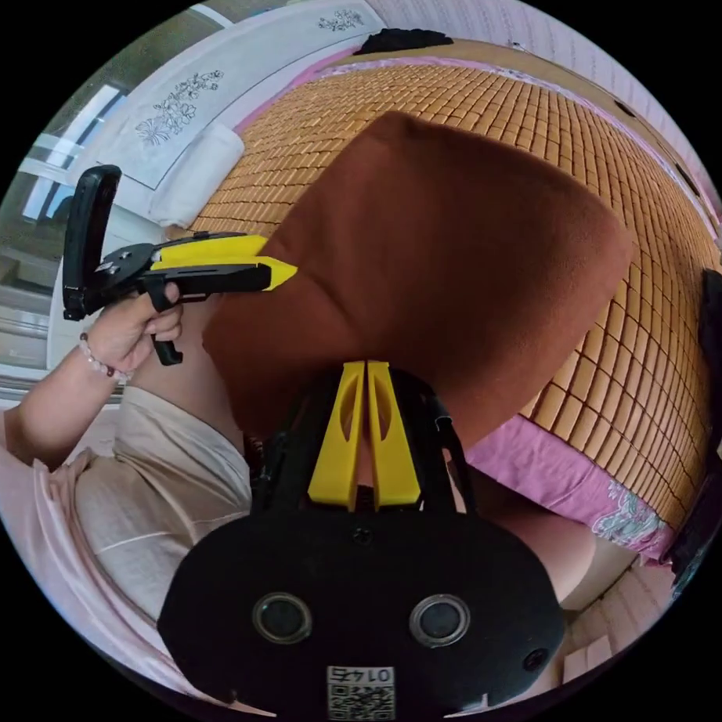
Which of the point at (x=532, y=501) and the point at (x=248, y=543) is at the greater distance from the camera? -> the point at (x=532, y=501)
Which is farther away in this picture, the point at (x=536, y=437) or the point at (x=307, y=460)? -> the point at (x=536, y=437)
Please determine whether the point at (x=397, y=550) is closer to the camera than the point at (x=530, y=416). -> yes
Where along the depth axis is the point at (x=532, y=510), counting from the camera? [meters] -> 0.165 m
